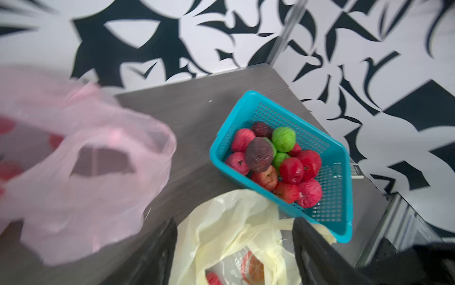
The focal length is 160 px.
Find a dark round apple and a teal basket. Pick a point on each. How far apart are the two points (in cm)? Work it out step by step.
Dark round apple: pixel (259, 150), depth: about 36.8 cm
Teal basket: pixel (255, 108), depth: about 50.3 cm
Difference across the image: about 11.6 cm
Depth difference = 50.3 - 36.8 = 13.5 cm
Total distance = sqrt(difference across the image^2 + depth difference^2) = sqrt(11.6^2 + 13.5^2) = 17.8 cm
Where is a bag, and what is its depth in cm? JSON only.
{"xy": [229, 242], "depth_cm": 24.5}
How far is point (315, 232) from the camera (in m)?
0.079
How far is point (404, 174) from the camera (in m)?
0.565
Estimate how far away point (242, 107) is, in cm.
45.8
